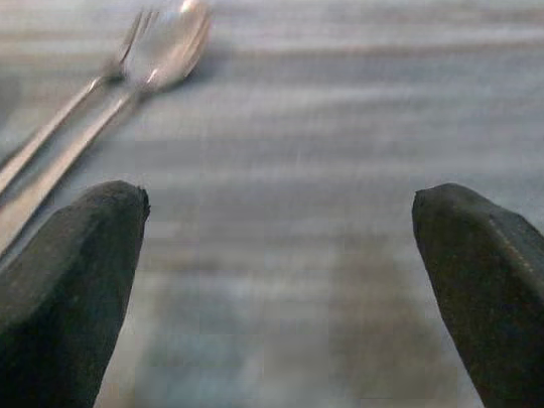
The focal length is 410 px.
Order the spot at <262, 150> and the spot at <482, 72> by distance to the camera: which is closest? the spot at <262, 150>
What is the distance between the camera and the spot at <327, 381>? 9.2 cm
Give me the depth of the spot at <428, 227>. 9.3 cm
Estimate the real-world distance between the spot at <428, 389> and the spot at <262, 150>. 9.3 cm
how far away is the spot at <105, 235> from the camera in this shot 7.4 cm
Along the viewing direction, how far away is the spot at <428, 389>? 8.8 cm
Tell me the distance from the viewpoint to the spot at <36, 79>. 19.2 cm
